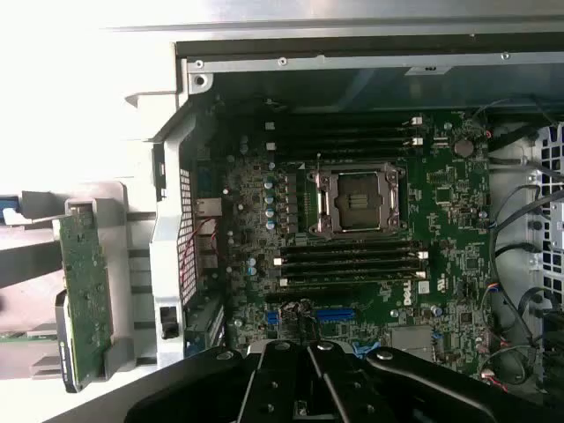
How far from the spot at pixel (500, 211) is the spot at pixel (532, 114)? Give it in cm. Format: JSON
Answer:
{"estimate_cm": 12.4}
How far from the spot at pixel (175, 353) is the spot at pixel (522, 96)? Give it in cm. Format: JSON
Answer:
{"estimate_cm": 37.9}
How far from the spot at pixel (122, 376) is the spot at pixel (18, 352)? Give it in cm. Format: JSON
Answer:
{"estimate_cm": 11.3}
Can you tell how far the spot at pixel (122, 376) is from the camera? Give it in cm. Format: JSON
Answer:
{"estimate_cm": 38.3}
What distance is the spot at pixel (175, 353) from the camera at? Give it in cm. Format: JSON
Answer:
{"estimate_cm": 21.4}
